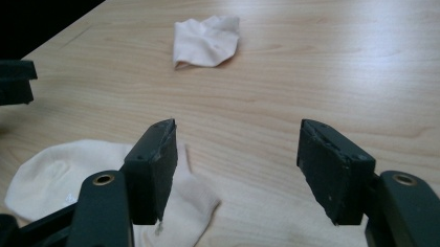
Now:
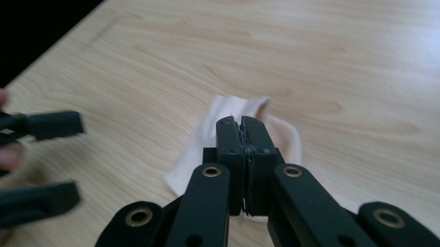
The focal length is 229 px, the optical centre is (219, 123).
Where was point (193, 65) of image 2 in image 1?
[149, 41]
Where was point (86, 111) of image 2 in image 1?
[64, 78]
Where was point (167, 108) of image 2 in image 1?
[131, 64]
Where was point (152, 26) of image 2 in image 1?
[119, 26]
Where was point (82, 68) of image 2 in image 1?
[62, 57]
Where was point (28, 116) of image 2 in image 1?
moved
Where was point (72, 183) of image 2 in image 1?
moved
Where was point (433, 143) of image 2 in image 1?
[286, 49]
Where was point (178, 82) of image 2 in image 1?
[139, 51]
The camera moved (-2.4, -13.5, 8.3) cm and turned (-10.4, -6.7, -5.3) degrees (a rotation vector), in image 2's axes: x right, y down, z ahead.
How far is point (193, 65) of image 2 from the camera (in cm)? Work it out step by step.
Same point in image 1: (149, 41)
Lens distortion: small
Without the rotation = (149, 41) rotated by (10.4, 6.7, 5.3) degrees = (183, -12)
Disparity in y = -12 − 65 = -77 px
Pixels from centre = -12 − 123 = -135 px
Depth = (focal length × move down − pixels from centre × move ahead) ÷ disparity = (229 × (-13.5) − (-135) × 8.3) ÷ (-77) = (-3091.5 − (-1120.5)) ÷ (-77) = -1971 ÷ (-77) = 25.6 cm
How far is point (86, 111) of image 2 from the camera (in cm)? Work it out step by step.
Same point in image 1: (64, 78)
Lens distortion: small
Without the rotation = (64, 78) rotated by (10.4, 6.7, 5.3) degrees = (99, 24)
Disparity in y = 24 − 111 = -87 px
Pixels from centre = 24 − 123 = -99 px
Depth = (focal length × move down − pixels from centre × move ahead) ÷ disparity = (229 × (-13.5) − (-99) × 8.3) ÷ (-87) = (-3091.5 − (-821.7)) ÷ (-87) = -2269.8 ÷ (-87) = 26.1 cm
